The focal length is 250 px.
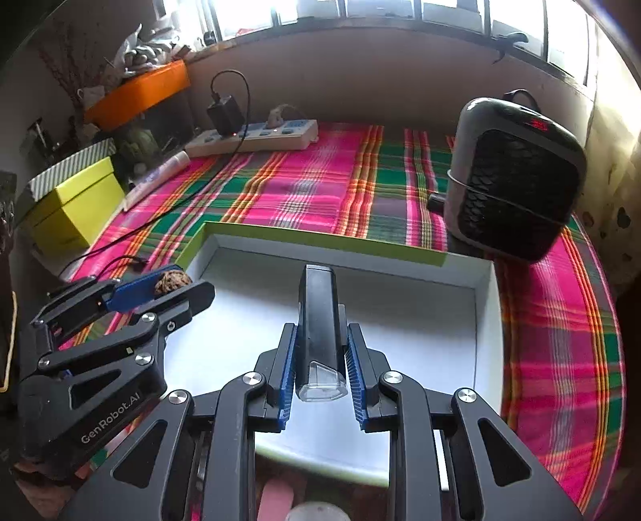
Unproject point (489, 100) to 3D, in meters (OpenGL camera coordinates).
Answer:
(0.121, 0.118, -0.111)

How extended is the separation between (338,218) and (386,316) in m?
0.110

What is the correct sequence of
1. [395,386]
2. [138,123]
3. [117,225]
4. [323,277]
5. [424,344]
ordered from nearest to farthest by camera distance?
[395,386] → [323,277] → [424,344] → [117,225] → [138,123]

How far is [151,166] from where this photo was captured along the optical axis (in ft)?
1.376

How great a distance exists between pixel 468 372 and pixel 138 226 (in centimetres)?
41.7

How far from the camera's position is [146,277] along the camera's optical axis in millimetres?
127

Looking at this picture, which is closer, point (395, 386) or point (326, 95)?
point (395, 386)

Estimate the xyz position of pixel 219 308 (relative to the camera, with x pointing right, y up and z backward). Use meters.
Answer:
(-0.081, -0.033, -0.188)

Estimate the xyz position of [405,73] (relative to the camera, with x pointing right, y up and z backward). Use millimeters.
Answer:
(158, 357, -325)

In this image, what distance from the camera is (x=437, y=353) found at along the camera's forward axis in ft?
0.482

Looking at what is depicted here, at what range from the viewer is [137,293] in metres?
0.121

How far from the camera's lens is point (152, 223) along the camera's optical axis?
0.923 feet

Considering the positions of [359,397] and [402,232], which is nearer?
[359,397]

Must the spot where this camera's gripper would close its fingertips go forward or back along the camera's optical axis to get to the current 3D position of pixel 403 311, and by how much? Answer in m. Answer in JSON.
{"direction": "forward", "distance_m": 0.040}

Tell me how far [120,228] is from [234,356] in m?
0.311

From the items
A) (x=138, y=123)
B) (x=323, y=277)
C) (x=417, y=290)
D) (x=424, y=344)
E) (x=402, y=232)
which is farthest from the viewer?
(x=138, y=123)

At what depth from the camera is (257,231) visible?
19.4 centimetres

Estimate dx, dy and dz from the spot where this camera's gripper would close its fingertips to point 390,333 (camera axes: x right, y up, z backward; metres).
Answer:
(0.048, -0.008, -0.032)

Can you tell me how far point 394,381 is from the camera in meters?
0.073

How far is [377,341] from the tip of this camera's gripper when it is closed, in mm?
51

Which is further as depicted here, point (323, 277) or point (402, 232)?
point (402, 232)

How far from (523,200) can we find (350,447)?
20.7cm

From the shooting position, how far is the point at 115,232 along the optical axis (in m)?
0.291

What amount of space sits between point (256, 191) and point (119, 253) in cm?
21.2

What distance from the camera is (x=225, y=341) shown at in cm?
17.0

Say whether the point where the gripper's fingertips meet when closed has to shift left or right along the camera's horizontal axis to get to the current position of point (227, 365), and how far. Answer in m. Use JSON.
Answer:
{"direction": "left", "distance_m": 0.067}

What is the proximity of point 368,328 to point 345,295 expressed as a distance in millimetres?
31
